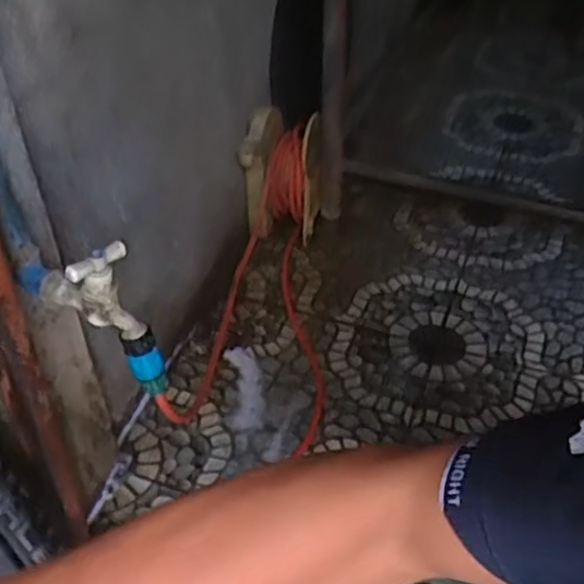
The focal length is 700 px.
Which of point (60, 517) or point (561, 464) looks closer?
point (561, 464)

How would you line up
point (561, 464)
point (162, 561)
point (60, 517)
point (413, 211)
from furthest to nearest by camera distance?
1. point (413, 211)
2. point (60, 517)
3. point (162, 561)
4. point (561, 464)

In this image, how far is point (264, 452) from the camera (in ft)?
3.42

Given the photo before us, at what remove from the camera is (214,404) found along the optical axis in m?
1.10

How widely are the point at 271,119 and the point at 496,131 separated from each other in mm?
647

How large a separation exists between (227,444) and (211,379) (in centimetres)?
12.4

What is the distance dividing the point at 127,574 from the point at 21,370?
1.200 ft

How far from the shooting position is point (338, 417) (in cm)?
108.6

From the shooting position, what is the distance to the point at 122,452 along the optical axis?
102.1 centimetres

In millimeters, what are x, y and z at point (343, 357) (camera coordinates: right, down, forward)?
(85, 108, 1156)

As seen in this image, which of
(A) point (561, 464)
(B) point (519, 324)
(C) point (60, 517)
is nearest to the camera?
(A) point (561, 464)

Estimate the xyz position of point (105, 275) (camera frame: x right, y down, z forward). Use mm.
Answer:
(-170, -15, 643)

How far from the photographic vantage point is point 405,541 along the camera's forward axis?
0.34m

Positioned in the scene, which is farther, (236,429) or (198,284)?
(198,284)

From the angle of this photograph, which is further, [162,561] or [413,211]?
[413,211]

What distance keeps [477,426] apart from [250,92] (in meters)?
0.69

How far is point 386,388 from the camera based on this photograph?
3.623 feet

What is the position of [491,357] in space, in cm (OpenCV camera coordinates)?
(32.7, 10.7, 114.4)

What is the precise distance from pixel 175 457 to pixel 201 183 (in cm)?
45.2

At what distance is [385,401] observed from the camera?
3.565ft

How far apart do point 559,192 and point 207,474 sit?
950 mm

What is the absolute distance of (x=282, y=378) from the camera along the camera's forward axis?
3.753 ft

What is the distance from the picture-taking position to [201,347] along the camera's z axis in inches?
46.69
